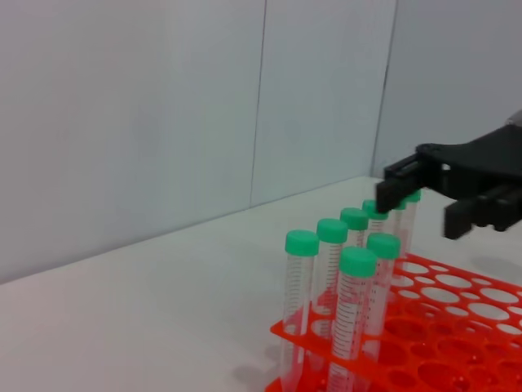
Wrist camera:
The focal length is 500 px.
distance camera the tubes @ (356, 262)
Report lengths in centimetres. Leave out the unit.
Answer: 28.4
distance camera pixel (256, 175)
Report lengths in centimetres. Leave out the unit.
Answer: 73.2
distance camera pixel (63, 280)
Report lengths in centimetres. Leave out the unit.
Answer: 47.8
